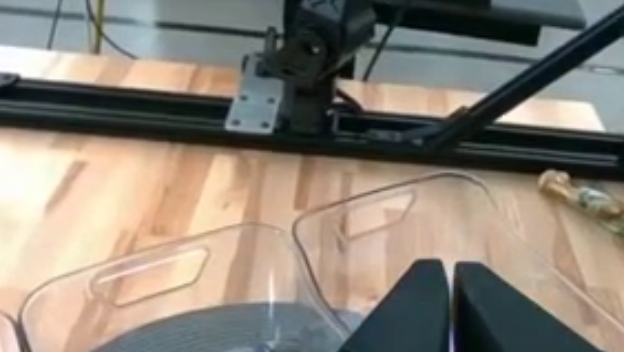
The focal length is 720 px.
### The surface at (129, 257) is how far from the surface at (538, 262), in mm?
About 358 mm.

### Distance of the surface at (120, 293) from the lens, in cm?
About 58.3 cm.

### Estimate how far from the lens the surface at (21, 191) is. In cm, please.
About 68.4 cm.

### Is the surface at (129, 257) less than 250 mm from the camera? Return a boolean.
False

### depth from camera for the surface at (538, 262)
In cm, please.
About 63.6 cm.

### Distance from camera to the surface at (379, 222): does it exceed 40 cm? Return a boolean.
True

